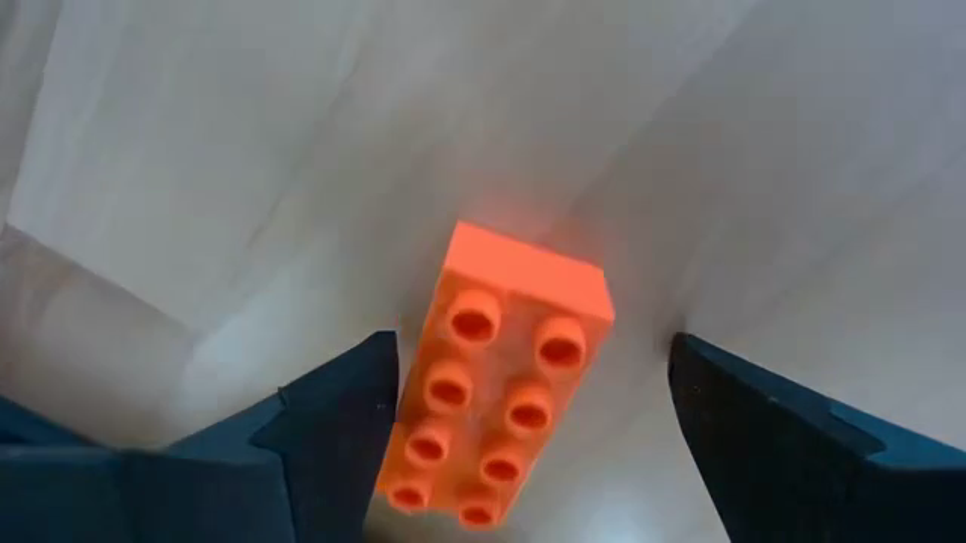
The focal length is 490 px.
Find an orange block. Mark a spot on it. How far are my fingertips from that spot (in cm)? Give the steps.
Where the fingertips would meet: at (532, 361), depth ≈ 11.0 cm
Orange block: at (521, 311), depth ≈ 8.5 cm
Ahead = object depth - fingertip depth = 8.5 - 11.0 = -2.5 cm
Right of the fingertips ≈ -0.4 cm
Down from the fingertips ≈ -1.3 cm
Distance = √(ahead² + right² + down²) = √((-2.5)² + (-0.4)² + (-1.3)²) = 2.8 cm
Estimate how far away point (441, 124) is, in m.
0.09
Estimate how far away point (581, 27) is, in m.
0.08
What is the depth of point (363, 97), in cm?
9.1
